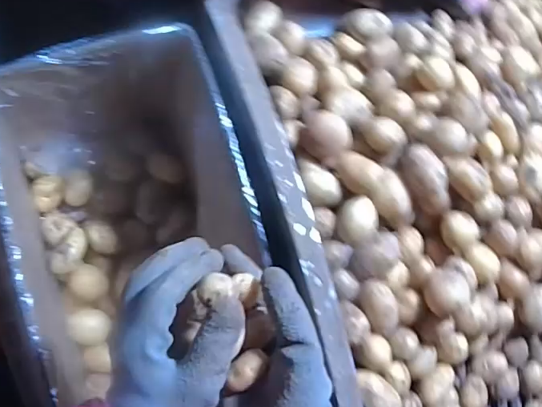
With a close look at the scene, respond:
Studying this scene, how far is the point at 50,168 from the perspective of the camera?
0.625 metres

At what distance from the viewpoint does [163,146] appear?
0.675 m

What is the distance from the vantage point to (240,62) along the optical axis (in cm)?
48.7

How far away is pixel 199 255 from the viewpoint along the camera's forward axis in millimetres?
331

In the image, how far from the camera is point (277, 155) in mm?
472

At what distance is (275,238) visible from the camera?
0.472 metres

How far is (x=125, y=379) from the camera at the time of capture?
0.297 metres

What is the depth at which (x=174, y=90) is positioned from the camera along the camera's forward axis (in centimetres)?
58.3

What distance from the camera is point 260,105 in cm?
48.0
